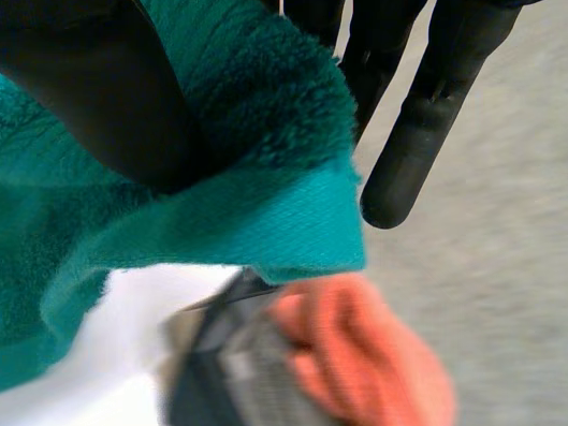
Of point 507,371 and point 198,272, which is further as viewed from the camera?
point 507,371

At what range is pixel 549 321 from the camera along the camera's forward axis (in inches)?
25.75

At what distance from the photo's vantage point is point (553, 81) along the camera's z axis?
1.910ft

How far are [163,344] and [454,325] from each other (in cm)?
49.8

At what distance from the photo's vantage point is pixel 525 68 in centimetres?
59.0

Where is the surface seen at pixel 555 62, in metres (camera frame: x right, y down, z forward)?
(0.357, -0.198, 0.577)

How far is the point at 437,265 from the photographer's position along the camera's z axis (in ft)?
2.30

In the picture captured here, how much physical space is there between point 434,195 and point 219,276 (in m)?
0.36

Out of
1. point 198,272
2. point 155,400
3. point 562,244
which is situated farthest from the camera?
point 562,244

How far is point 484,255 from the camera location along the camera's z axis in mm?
668

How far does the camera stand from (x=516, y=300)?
665 millimetres

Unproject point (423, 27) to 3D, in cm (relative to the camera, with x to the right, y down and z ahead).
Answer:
(20.2, -27.0, 62.6)

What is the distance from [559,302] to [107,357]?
62.5 cm

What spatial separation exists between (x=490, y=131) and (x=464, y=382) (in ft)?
1.36

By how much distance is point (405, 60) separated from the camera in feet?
2.12

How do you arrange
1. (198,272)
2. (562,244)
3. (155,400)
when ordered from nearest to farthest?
(155,400) → (198,272) → (562,244)

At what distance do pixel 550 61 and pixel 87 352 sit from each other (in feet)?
2.14

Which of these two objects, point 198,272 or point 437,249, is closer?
point 198,272

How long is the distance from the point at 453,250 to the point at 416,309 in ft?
0.40

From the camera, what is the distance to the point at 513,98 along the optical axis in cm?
60.4

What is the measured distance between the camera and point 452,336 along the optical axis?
718 mm

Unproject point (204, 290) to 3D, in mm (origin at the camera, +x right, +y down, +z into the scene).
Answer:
(-96, 94, 508)
